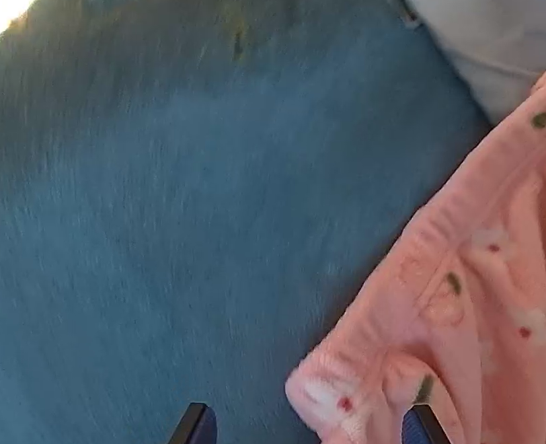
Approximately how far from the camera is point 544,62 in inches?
10.12

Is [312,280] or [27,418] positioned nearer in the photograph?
[27,418]

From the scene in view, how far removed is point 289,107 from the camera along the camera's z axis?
237 millimetres

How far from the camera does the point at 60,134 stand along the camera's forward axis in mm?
191

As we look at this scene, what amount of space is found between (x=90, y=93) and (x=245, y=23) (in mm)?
104

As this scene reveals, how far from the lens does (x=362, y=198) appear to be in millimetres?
238

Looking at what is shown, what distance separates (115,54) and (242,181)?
10.6 centimetres

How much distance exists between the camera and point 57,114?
0.633 feet

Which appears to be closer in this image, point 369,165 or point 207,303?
point 207,303

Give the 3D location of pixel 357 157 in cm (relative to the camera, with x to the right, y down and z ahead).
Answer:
(5.0, -3.9, 24.4)

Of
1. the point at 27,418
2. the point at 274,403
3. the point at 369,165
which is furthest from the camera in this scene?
the point at 369,165

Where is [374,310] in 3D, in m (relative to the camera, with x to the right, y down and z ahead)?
(0.052, 0.044, 0.203)

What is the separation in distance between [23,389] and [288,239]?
15.3cm

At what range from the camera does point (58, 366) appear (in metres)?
0.165

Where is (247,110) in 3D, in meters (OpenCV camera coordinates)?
(-0.015, -0.063, 0.227)

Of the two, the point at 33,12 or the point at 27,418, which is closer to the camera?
the point at 27,418

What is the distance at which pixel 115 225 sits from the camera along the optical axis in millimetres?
190

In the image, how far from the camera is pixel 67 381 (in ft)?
0.541

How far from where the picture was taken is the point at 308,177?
23.0 centimetres

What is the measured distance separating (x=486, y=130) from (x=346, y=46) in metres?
0.127

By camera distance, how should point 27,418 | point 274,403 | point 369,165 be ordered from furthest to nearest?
point 369,165 → point 274,403 → point 27,418

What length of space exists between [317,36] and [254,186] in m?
0.120

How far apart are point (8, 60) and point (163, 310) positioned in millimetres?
170
